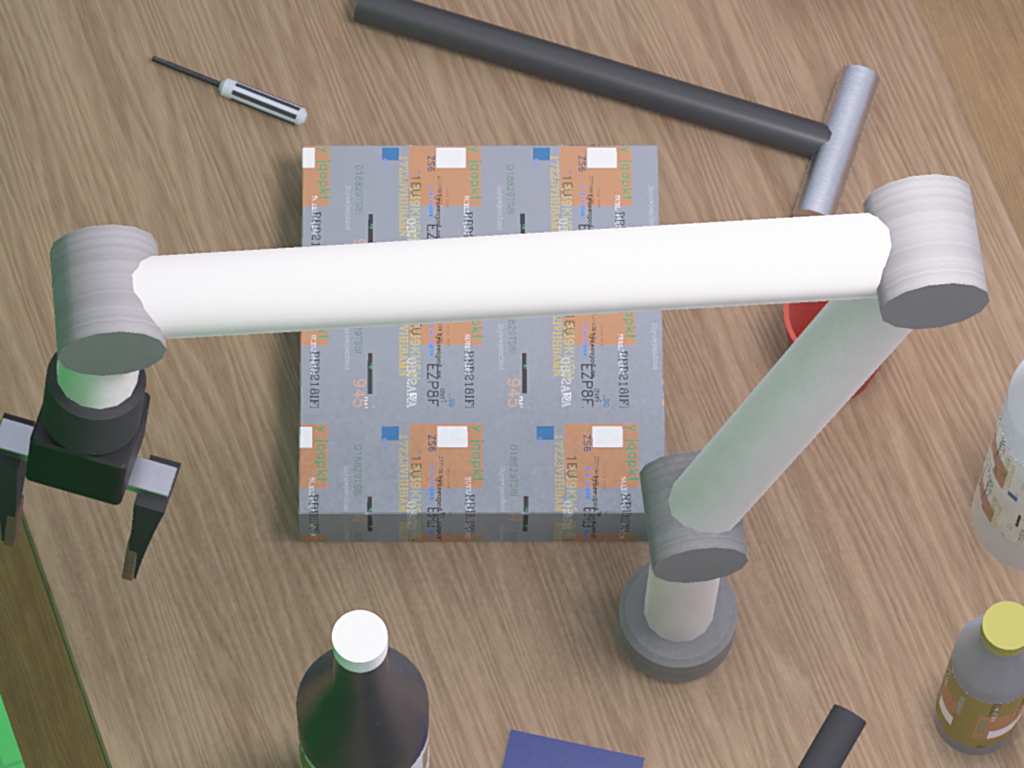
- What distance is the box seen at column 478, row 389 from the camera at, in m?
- 2.67 m
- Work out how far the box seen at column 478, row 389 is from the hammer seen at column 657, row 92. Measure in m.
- 0.25 m
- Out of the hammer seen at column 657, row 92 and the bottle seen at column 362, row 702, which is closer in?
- the bottle
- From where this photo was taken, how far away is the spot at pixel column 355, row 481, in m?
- 2.65 m
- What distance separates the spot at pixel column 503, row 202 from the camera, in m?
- 2.73 m
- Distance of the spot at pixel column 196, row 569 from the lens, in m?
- 2.68 m
